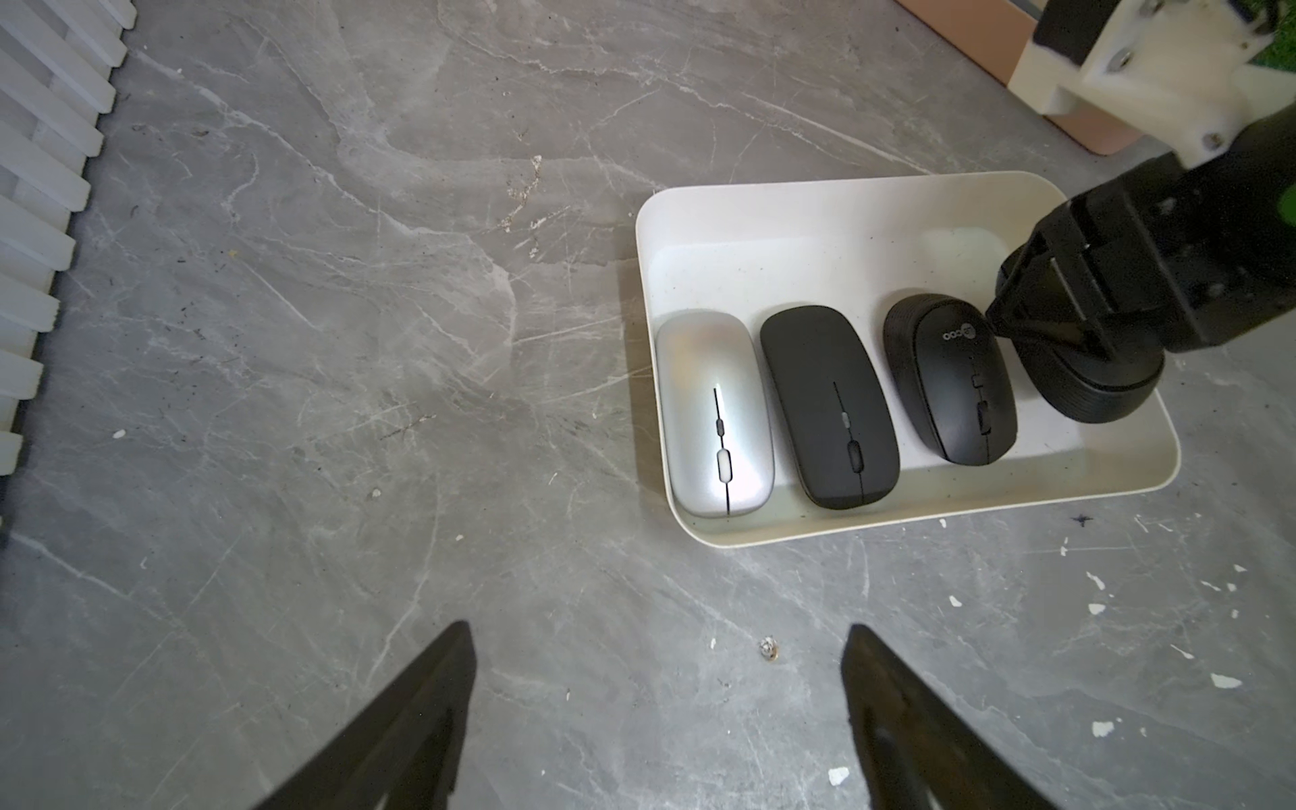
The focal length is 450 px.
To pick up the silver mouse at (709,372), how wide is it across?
Roughly 57 millimeters.
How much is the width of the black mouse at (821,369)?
Roughly 56 millimeters.
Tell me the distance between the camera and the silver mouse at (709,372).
Roughly 246 millimeters.
